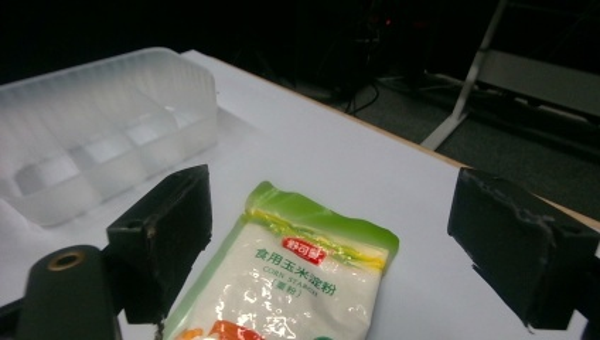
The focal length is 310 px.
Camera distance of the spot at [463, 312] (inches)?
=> The camera sees the spot at [463, 312] at a depth of 10.0 inches.
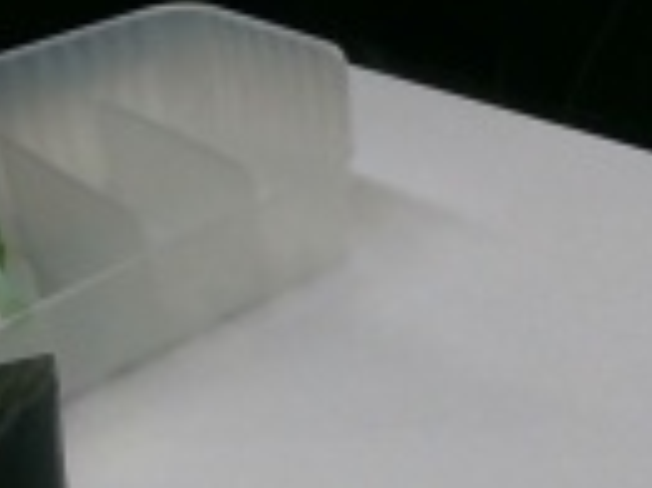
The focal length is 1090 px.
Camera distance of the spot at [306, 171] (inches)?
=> The camera sees the spot at [306, 171] at a depth of 18.4 inches.
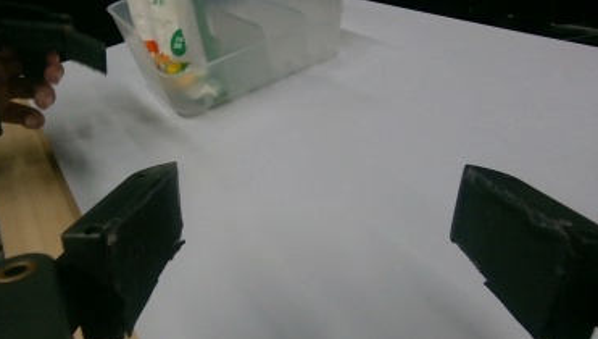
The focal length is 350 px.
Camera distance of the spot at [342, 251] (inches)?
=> The camera sees the spot at [342, 251] at a depth of 8.8 inches.
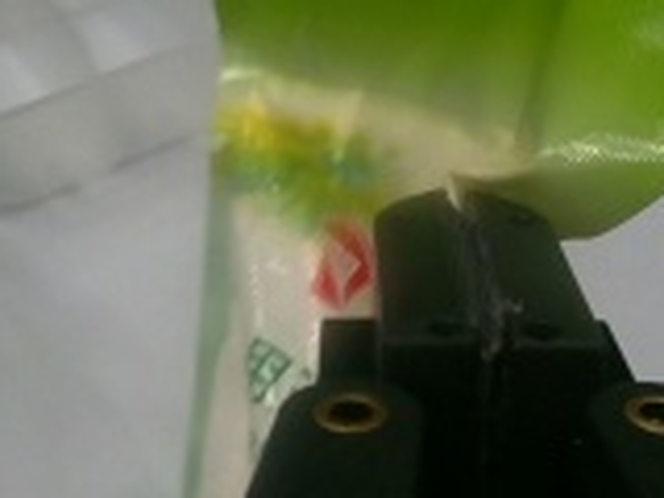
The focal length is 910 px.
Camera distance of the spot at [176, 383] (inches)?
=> The camera sees the spot at [176, 383] at a depth of 11.9 inches.
